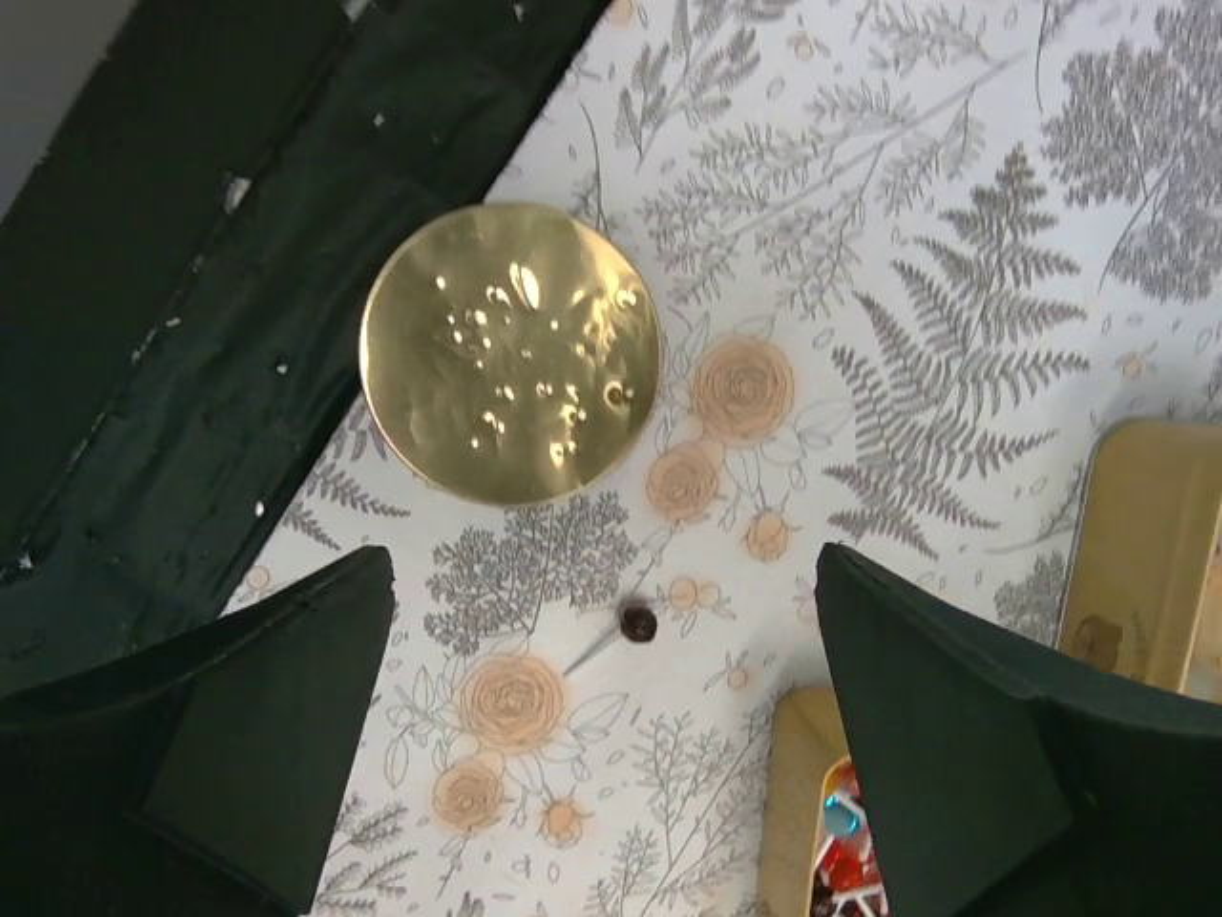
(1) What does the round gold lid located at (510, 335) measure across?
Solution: ~78 mm.
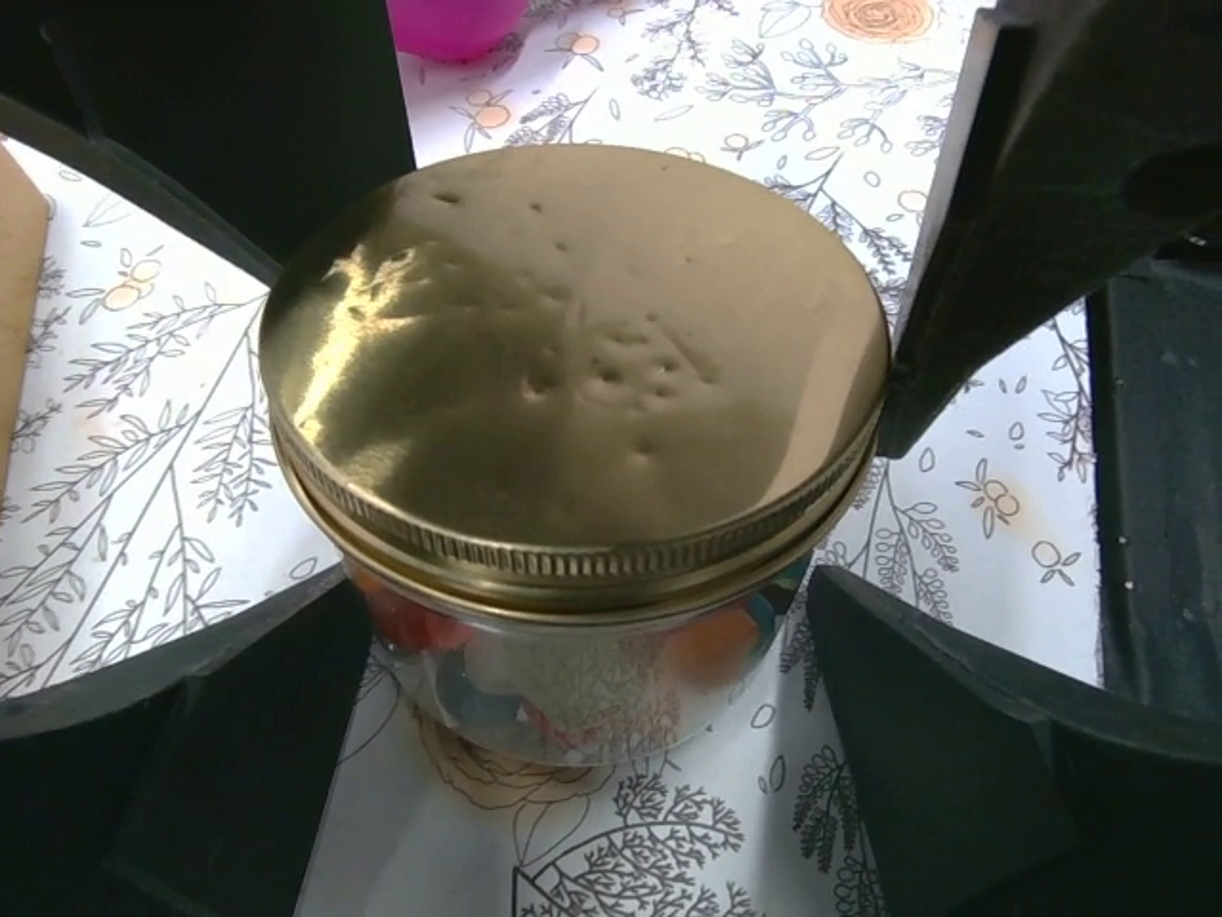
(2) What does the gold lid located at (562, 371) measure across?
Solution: ~74 mm.
